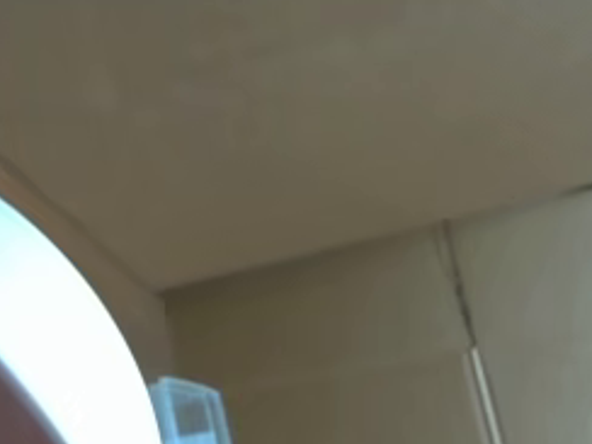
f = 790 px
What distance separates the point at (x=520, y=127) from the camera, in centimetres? approximately 92.6 centimetres
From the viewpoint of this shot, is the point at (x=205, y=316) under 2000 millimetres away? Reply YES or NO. YES
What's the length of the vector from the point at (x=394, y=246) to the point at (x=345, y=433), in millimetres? approximately 311 millimetres
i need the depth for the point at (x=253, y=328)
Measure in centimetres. approximately 129.9 centimetres
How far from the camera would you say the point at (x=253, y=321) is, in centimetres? approximately 130.2 centimetres
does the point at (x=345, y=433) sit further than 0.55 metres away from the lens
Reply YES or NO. YES
